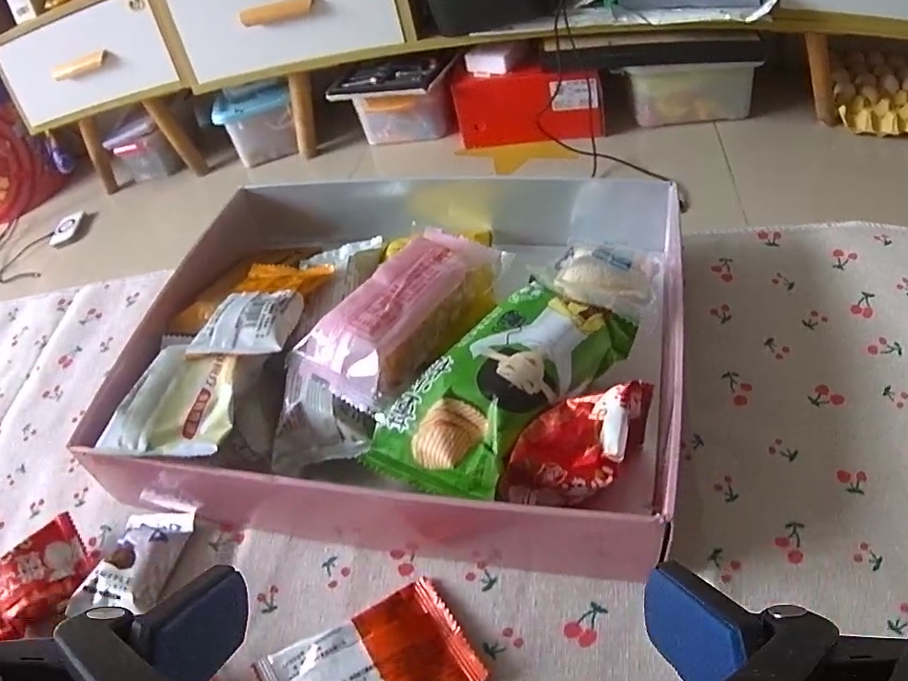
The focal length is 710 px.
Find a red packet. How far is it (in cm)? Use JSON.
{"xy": [569, 452], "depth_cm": 24.6}
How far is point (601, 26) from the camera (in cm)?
86.0
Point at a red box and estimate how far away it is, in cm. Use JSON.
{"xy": [527, 104], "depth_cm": 98.2}
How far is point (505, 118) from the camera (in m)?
1.004
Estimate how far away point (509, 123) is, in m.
1.009
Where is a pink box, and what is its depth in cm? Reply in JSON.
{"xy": [616, 538], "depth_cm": 22.4}
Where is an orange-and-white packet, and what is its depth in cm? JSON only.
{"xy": [384, 668], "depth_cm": 23.0}
